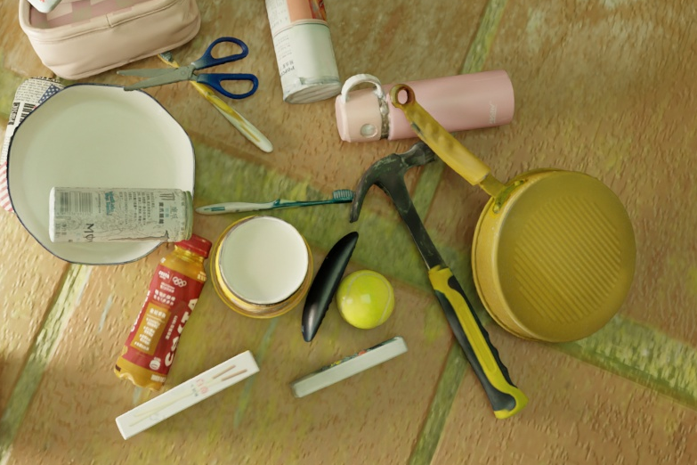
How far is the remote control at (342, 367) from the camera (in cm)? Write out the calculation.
Edge pixels: (292, 391), (405, 342)
Real span across the line of sight ≈ 13.7 cm
Apparent span = √((405 − 292)² + (391 − 342)²) = 123 px
Focal length ≈ 820 px
Depth = focal length × real span / apparent span = 820 × 13.7 / 123 = 91.3 cm
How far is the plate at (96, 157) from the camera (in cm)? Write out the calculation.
Edge pixels: (7, 174), (195, 174)
Real span across the line of sight ≈ 21.1 cm
Apparent span = 195 − 7 = 188 px
Depth = focal length × real span / apparent span = 820 × 21.1 / 188 = 92.0 cm
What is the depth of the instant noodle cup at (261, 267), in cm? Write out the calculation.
Edge pixels: (261, 215), (261, 319)
Real span across the line of sight ≈ 11.3 cm
Apparent span = 319 − 215 = 104 px
Depth = focal length × real span / apparent span = 820 × 11.3 / 104 = 89.1 cm
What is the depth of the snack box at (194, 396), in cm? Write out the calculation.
Edge pixels: (118, 429), (255, 360)
Real span across the line of sight ≈ 16.6 cm
Apparent span = √((255 − 118)² + (429 − 360)²) = 153 px
Depth = focal length × real span / apparent span = 820 × 16.6 / 153 = 89.0 cm
